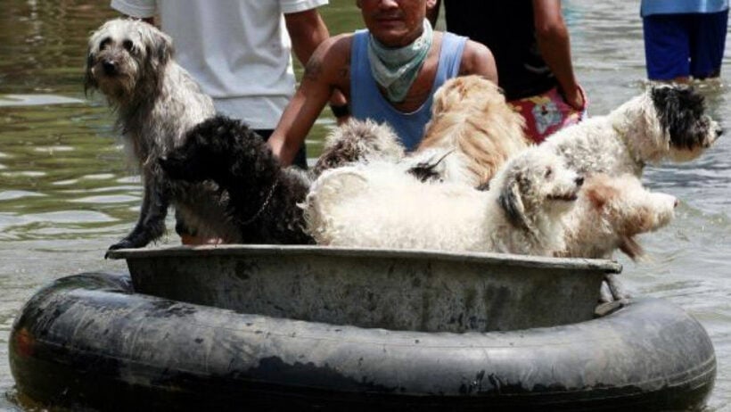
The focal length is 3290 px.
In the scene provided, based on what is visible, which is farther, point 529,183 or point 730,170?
point 730,170

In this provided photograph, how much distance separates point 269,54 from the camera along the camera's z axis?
47.1 feet

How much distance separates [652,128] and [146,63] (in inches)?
97.4

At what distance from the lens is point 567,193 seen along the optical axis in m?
10.6

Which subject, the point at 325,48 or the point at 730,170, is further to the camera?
the point at 730,170

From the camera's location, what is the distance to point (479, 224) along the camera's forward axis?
10.7 meters

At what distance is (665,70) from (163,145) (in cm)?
1445

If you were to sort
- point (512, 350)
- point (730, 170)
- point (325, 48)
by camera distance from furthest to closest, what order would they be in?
point (730, 170) → point (325, 48) → point (512, 350)

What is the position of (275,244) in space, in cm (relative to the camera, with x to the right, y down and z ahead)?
(-30, 13, 1112)

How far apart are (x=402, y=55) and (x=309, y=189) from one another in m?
1.82

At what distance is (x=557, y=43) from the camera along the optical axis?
1449 centimetres

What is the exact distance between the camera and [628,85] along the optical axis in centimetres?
2894

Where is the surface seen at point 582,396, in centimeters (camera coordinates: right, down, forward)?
(68, 59, 1029)

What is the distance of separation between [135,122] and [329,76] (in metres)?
0.85

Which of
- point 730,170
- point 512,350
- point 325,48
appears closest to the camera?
point 512,350

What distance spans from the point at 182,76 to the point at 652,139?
2.53 metres

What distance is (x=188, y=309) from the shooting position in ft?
35.0

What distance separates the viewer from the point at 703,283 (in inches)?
614

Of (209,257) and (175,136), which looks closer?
(209,257)

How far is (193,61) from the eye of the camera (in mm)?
14315

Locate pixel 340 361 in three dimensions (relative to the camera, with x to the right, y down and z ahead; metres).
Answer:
(-0.07, 0.47, 10.06)

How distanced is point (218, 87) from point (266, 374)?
4.19 meters

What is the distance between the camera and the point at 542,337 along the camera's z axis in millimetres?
10361
